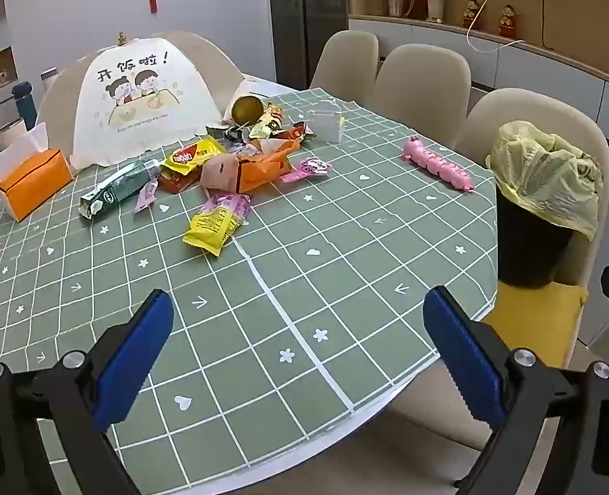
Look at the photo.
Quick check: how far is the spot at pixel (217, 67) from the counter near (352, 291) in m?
As the crow flies, the spot at pixel (217, 67) to the counter near (352, 291) is 0.865 m.
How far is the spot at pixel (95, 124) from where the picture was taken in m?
Judging by eye, the spot at pixel (95, 124) is 0.539 m from the camera.
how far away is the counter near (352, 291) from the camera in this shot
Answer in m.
The z-distance from the camera to the counter near (352, 291) is 0.323 m.
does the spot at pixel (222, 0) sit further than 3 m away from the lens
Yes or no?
No.
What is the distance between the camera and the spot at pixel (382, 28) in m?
The spot at pixel (382, 28) is at a depth of 1.186 m.
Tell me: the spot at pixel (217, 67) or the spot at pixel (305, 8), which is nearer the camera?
Looking at the spot at pixel (217, 67) and the spot at pixel (305, 8), the camera sits closer to the spot at pixel (217, 67).
